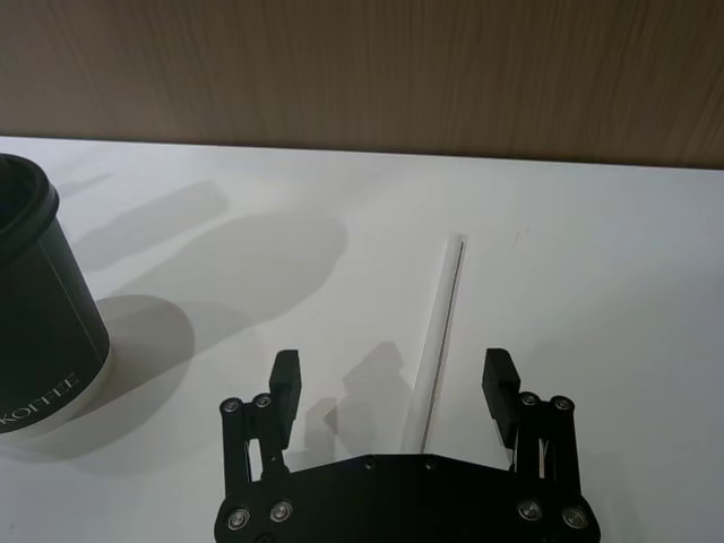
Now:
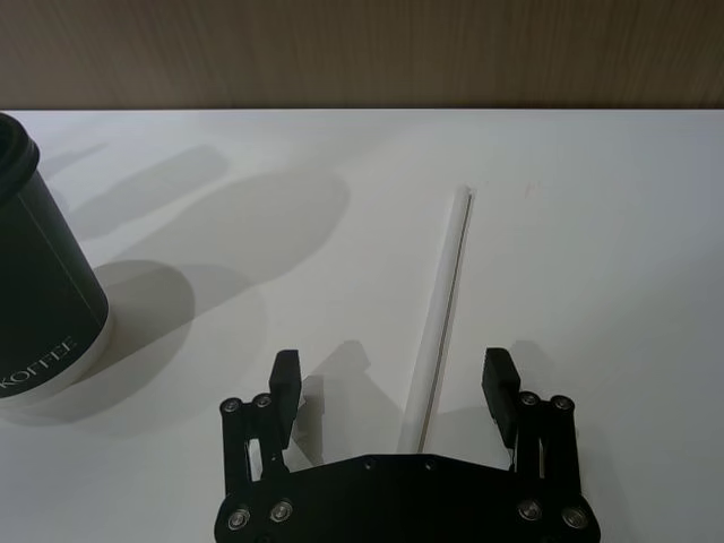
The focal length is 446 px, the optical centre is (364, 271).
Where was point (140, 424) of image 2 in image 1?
[138, 463]
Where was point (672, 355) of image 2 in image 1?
[652, 405]
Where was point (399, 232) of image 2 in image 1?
[395, 275]
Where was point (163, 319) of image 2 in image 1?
[163, 356]
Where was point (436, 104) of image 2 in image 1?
[430, 150]
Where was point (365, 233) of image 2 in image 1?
[362, 275]
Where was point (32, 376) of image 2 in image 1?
[33, 412]
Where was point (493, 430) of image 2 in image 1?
hidden
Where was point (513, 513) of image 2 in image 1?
on the gripper
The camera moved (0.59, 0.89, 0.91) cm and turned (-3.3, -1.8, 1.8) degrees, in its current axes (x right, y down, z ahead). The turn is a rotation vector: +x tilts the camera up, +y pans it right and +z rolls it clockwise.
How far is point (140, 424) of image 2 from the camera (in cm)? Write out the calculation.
In image 1: (138, 463)
Lens distortion: small
Corrected for the turn = (138, 463) rotated by (3.3, 1.8, -1.8) degrees = (166, 437)
Parallax in x = 166 - 140 = 26 px
Pixels from centre = 166 - 364 = -198 px
Depth = (focal length * move right - pixels from centre * move ahead) / parallax = (446 * 0.59 - (-198) * 0.91) / 26 = (263.14 - (-180.18)) / 26 = 443.32 / 26 = 17.1 cm
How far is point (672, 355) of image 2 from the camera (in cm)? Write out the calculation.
In image 1: (652, 405)
Lens distortion: small
Corrected for the turn = (652, 405) rotated by (3.3, 1.8, -1.8) degrees = (671, 371)
Parallax in y = 371 - 355 = 16 px
Pixels from centre = 371 - 271 = 100 px
Depth = (focal length * move down - pixels from centre * move ahead) / parallax = (446 * 0.89 - 100 * 0.91) / 16 = (396.94 - 91) / 16 = 305.94 / 16 = 19.1 cm
